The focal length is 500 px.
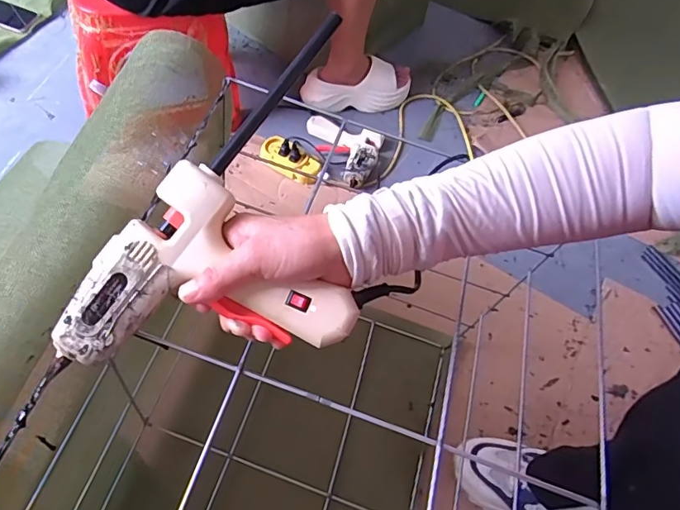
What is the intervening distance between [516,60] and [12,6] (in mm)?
1271

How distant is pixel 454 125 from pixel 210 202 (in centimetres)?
90.7

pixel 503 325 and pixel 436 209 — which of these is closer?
pixel 436 209

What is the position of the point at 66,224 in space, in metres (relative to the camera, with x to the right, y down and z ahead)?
(-0.220, -0.025, 0.374)

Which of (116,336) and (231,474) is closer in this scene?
(116,336)

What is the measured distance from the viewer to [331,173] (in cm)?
101.2

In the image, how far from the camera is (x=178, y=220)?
1.085 feet

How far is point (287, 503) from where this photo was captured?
0.673 m

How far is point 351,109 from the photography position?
1.116 meters

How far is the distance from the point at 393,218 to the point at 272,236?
0.079 metres

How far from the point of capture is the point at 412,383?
31.55 inches

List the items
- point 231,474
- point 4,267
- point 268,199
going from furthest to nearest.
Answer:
point 268,199
point 231,474
point 4,267

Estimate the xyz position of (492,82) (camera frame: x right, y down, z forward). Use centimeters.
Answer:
(35.4, -40.8, 121.4)

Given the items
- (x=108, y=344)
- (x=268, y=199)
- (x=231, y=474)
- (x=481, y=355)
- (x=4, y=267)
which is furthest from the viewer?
(x=268, y=199)

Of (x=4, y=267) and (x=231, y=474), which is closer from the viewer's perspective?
(x=4, y=267)

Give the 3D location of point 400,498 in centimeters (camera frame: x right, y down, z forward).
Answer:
(8.1, 33.9, 71.5)

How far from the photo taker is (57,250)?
359mm

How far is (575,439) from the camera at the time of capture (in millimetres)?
789

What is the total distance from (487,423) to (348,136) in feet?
1.911

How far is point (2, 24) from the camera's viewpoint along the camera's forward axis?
3.655 feet

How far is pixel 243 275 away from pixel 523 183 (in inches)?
7.69

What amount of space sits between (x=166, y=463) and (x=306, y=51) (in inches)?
22.82

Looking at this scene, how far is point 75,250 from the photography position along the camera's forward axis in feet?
1.192
